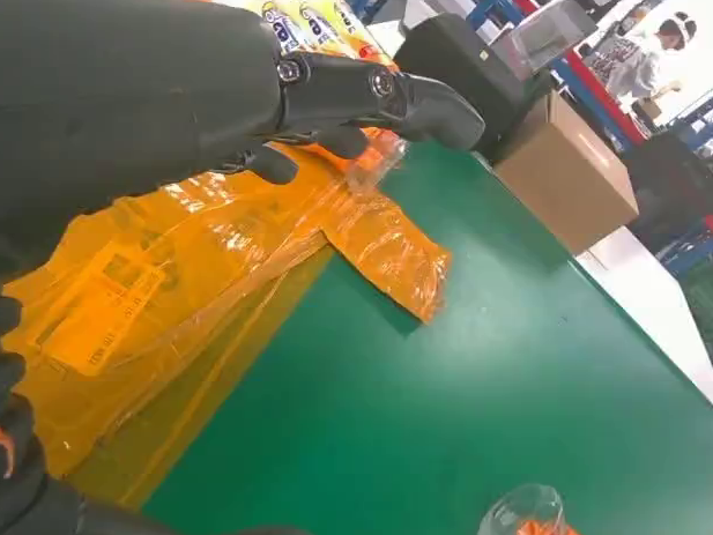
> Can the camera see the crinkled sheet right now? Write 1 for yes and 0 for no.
1
